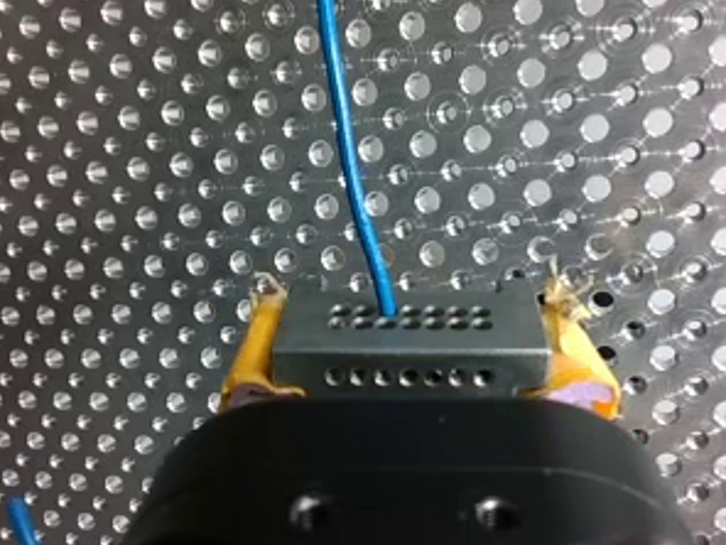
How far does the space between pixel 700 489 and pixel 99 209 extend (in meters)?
0.262

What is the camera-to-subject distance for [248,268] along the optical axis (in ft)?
0.999

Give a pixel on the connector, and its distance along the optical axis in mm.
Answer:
(405, 344), 112 mm

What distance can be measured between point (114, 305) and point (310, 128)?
0.398 feet

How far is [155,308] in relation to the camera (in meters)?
0.323

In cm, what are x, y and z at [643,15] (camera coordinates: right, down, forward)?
(9.0, -8.2, 23.4)

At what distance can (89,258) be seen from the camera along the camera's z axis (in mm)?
329

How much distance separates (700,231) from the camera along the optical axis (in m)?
0.240

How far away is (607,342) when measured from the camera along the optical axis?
0.847ft

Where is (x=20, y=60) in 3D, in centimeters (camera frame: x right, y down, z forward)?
(-14.2, -8.8, 32.2)

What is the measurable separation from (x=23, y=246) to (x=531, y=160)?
0.227 m

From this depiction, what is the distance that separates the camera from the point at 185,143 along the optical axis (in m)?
0.302

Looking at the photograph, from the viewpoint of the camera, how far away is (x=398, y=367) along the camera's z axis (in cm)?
11.2

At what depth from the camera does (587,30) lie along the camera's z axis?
24.1cm

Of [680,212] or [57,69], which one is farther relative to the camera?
[57,69]

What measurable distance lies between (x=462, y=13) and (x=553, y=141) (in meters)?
0.054

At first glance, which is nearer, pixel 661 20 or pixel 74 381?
pixel 661 20
